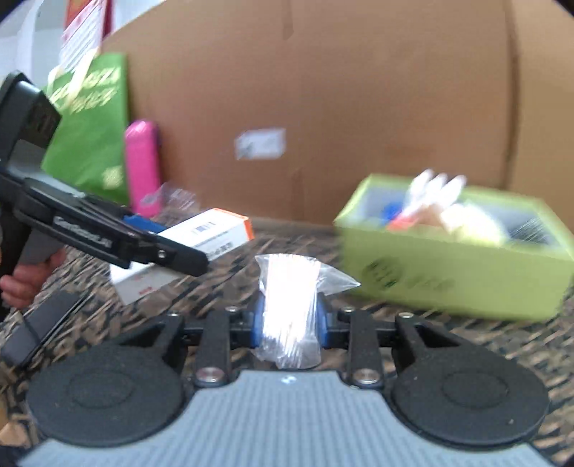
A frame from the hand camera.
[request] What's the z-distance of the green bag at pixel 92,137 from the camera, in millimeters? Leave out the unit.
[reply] 444
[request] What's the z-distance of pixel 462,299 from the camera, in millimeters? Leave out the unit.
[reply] 232
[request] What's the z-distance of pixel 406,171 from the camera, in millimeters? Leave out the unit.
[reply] 356
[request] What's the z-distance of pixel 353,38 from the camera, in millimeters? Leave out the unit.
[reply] 295
